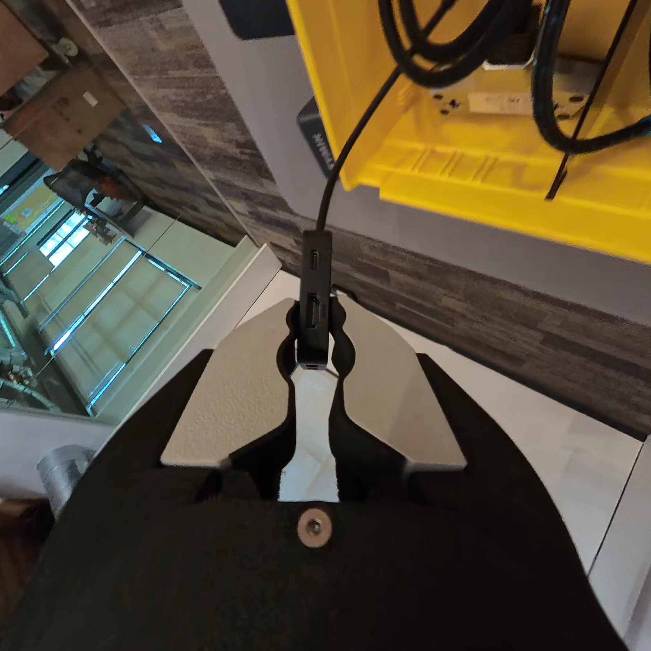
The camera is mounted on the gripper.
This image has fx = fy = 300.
How far from the camera would you say the spot at x=56, y=454 is?
A. 1.04 meters
B. 2.49 meters
C. 0.68 meters
D. 1.61 meters
B
At what distance from the camera does the spot at x=63, y=388 appear?
A. 0.90 meters
B. 3.83 meters
C. 1.86 meters
B
From this vantage point, how far off is the spot at x=127, y=139?
A. 1.91 meters
B. 3.04 meters
C. 1.20 meters
B
If I'm looking through this camera, how far away is the spot at x=525, y=297?
A. 2.64 meters
B. 0.53 meters
C. 1.54 meters
D. 0.90 meters
C
Guess how far the spot at x=375, y=436 is from the lens.
A. 0.02 meters
B. 0.03 meters
C. 0.07 meters
D. 0.04 meters
C
Check which of the spot at x=169, y=15 and the spot at x=136, y=266 is farther from the camera.
A. the spot at x=169, y=15
B. the spot at x=136, y=266
B
How far is the spot at x=375, y=436 away from the spot at x=525, y=297?
A. 0.97 meters
B. 0.53 meters
C. 1.80 meters
C
Using depth, how far is the spot at x=136, y=266 from the spot at x=169, y=15?
A. 2.50 meters
B. 4.14 meters
B
